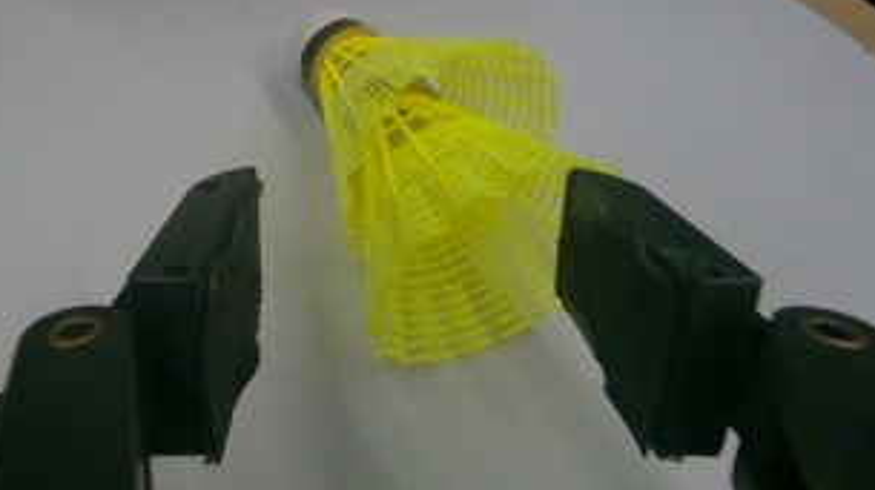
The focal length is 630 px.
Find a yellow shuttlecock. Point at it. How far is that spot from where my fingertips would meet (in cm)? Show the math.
Where the fingertips would meet: pixel (406, 210), depth ≈ 11.2 cm
Yellow shuttlecock: pixel (437, 104), depth ≈ 14.4 cm
Ahead = object depth - fingertip depth = 14.4 - 11.2 = 3.2 cm
Right of the fingertips ≈ 1.0 cm
Down from the fingertips ≈ -2.3 cm
Straight-line distance = sqrt(ahead^2 + right^2 + down^2) = sqrt(3.2^2 + 1.0^2 + (-2.3)^2) = 4.1 cm
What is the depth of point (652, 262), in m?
0.076
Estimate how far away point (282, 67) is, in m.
0.207
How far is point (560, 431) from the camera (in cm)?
15.0
